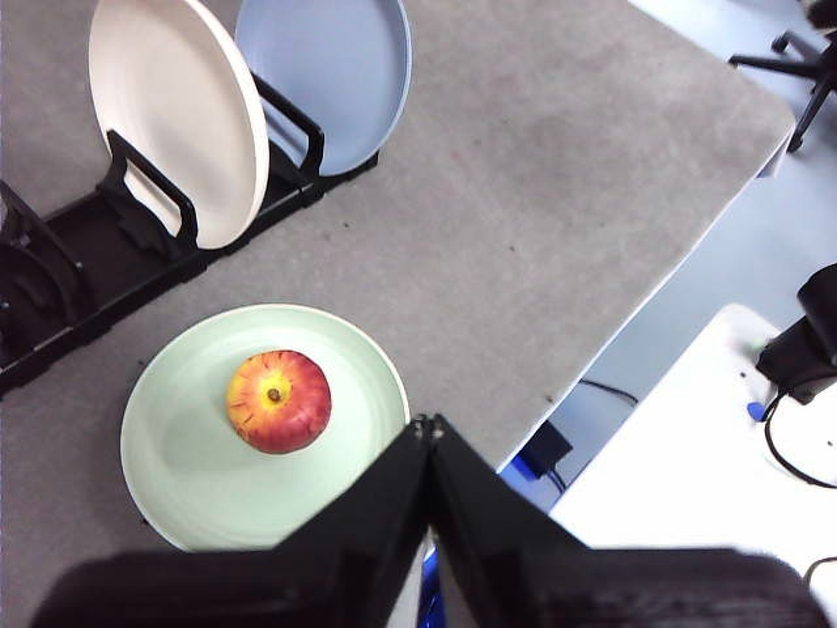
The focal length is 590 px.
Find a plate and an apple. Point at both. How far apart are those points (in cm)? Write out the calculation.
Plate: at (185, 486), depth ≈ 41.6 cm
Apple: at (277, 401), depth ≈ 39.7 cm
Offset across the image ≈ 9.3 cm
Depth offset = 41.6 - 39.7 = 1.9 cm
Total distance = √(offset across the image² + depth offset²) = √(9.3² + 1.9²) = 9.5 cm
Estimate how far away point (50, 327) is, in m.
0.445
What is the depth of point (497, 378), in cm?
51.0
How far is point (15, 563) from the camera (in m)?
0.378
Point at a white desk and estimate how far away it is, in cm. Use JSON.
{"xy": [695, 458], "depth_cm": 50.3}
